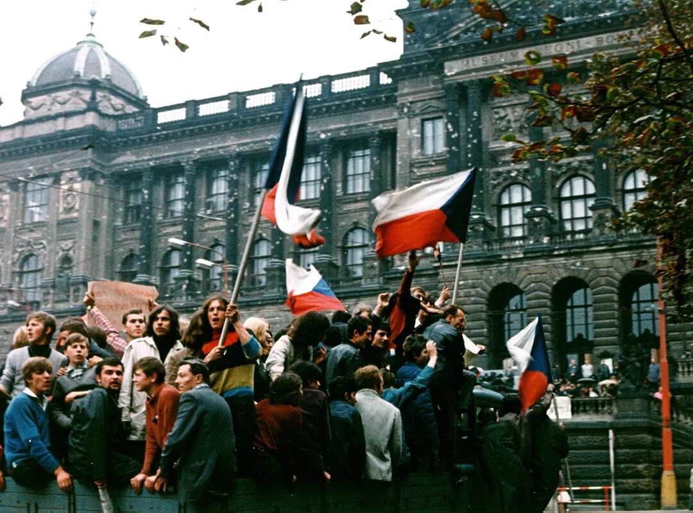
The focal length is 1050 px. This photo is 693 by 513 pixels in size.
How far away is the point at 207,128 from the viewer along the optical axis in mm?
55906

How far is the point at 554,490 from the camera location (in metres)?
12.0

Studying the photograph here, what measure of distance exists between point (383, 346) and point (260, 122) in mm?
44401

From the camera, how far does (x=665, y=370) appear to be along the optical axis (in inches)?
1070

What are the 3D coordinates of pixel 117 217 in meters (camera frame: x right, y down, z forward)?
(-12.64, -2.15, 58.06)

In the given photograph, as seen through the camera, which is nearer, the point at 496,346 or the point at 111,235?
the point at 496,346

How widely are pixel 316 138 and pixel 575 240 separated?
16.7 metres

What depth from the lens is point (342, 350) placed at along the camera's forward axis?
35.1 feet

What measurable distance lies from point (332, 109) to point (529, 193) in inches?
487

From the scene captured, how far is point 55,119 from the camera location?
5897 centimetres

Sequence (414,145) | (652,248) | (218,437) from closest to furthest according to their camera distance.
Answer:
(218,437), (652,248), (414,145)

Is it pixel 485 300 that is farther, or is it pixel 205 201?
pixel 205 201

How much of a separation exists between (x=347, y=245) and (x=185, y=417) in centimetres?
4316

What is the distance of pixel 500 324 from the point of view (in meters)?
43.0

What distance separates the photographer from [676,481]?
28.0 m

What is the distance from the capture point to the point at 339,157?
52.6 m

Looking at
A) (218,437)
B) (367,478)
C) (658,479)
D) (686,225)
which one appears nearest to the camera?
(218,437)

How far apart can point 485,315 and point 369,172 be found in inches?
481

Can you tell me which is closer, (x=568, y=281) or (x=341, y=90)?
(x=568, y=281)

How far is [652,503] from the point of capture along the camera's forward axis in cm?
2677

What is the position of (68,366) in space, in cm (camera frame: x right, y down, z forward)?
(-273, 108, 1030)

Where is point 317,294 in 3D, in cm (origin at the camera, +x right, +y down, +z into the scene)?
(-42, 55, 1503)

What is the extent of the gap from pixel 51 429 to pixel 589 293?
35111mm
